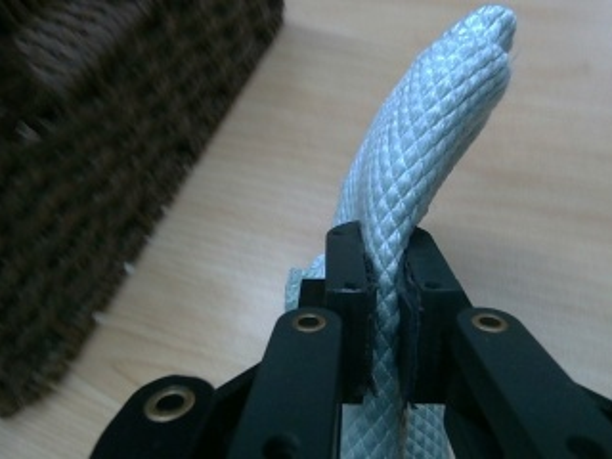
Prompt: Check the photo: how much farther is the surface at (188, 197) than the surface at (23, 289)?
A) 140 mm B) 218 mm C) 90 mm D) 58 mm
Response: D

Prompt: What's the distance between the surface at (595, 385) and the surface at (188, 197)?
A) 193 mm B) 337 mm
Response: A

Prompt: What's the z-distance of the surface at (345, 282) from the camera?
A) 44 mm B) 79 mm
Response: B

